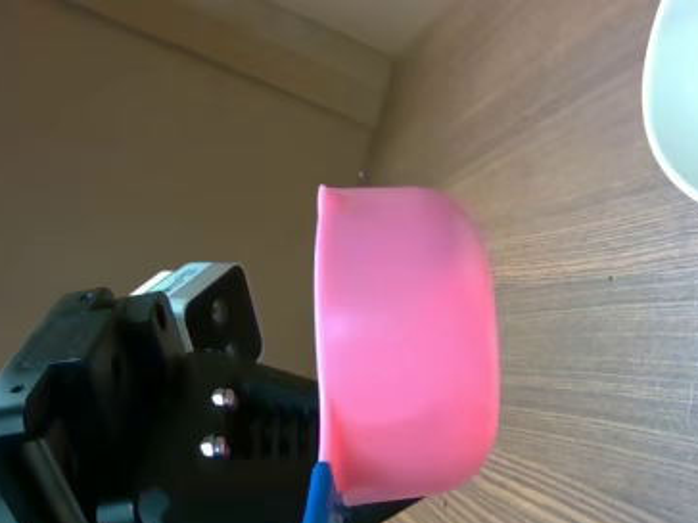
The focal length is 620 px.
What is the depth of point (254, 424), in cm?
17.1
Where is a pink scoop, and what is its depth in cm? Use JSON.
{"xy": [409, 366], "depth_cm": 11.0}
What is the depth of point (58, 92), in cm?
79.3
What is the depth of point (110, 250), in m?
0.82
